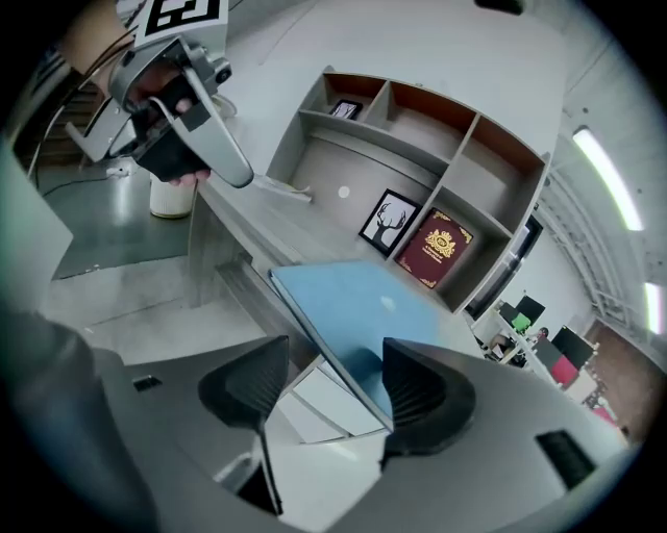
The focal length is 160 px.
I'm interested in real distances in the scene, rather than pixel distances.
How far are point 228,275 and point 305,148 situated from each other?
0.704 meters

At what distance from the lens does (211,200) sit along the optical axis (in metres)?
0.332

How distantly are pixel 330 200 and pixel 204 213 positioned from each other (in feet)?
1.650

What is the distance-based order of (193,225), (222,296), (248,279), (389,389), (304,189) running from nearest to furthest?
(389,389)
(193,225)
(304,189)
(248,279)
(222,296)

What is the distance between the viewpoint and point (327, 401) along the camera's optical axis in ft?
0.955

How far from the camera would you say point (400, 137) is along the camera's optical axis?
366 mm

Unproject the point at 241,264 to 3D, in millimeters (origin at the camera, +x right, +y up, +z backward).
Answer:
(-483, -3, -755)

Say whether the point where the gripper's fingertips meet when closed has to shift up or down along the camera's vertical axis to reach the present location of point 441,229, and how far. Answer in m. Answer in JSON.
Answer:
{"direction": "up", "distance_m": 0.164}

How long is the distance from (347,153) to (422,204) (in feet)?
1.185

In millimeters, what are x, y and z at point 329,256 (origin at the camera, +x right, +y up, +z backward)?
(-6, 13, -264)

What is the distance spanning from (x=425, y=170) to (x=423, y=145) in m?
0.107

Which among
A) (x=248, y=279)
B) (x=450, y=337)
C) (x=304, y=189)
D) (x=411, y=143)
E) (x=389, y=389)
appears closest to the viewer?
(x=389, y=389)

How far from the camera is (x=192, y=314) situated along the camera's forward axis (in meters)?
0.618

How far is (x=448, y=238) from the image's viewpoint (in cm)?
43.0

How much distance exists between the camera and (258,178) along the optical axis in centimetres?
49.1

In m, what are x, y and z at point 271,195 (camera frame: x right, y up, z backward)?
(-0.188, 0.210, -0.437)

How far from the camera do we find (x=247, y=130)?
31.83 inches

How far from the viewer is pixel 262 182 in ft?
1.501

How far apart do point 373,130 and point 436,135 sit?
0.809 ft

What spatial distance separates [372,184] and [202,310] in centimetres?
100.6

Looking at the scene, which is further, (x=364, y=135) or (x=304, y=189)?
(x=304, y=189)

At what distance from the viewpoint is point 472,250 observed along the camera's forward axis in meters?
0.427

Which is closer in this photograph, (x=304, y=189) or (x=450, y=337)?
(x=450, y=337)

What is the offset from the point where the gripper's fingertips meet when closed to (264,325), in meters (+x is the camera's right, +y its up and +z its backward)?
(-0.266, -0.187, -0.462)

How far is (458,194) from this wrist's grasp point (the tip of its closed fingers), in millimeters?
471

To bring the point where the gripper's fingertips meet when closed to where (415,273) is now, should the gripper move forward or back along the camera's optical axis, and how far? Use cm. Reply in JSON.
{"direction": "forward", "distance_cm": 38.6}

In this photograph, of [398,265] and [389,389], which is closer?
[389,389]
